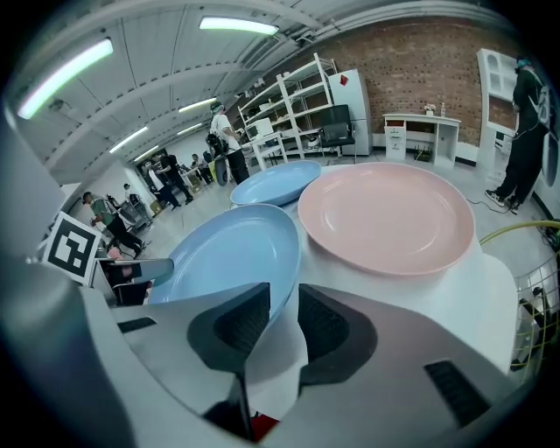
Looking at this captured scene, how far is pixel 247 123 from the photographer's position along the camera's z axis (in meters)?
3.641

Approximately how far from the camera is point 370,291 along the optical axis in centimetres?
10.9

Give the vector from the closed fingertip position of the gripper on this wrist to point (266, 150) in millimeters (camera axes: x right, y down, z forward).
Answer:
(-229, -1096, 1787)

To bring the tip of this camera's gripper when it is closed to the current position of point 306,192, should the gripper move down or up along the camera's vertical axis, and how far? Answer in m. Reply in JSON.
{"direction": "up", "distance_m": 0.097}

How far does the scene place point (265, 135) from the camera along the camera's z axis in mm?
1874

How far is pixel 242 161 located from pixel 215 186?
2165 mm

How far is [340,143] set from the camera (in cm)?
163.4

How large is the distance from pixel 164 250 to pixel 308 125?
12.832 ft

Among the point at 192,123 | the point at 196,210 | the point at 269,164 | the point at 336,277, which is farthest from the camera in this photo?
the point at 192,123

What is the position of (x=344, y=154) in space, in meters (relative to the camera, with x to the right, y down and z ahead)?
(1.211, -1.257, 2.296)

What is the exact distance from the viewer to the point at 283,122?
3.052m

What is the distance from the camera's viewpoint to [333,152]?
103.66 inches

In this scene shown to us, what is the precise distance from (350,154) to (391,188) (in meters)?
2.572

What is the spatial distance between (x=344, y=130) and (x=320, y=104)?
1.431 m

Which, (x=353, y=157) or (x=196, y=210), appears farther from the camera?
(x=196, y=210)

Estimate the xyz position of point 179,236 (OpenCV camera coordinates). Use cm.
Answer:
(-166.5, 28.7, 184.9)

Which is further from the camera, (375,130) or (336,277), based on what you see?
(375,130)

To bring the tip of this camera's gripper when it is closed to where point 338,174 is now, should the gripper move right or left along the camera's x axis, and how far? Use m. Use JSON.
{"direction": "right", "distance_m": 0.120}

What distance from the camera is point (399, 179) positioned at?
0.197 m

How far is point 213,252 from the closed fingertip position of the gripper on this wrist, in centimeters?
12.4

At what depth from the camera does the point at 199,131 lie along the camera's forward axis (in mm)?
5043

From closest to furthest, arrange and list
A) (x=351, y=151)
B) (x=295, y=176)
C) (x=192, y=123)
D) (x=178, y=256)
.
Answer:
(x=178, y=256) < (x=295, y=176) < (x=351, y=151) < (x=192, y=123)

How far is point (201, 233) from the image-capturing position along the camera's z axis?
19.8 centimetres

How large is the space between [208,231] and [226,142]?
1.940 meters

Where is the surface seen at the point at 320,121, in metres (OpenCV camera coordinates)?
(0.890, -2.250, 2.585)

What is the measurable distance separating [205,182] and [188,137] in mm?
2638

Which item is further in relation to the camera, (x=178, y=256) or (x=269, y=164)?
(x=269, y=164)
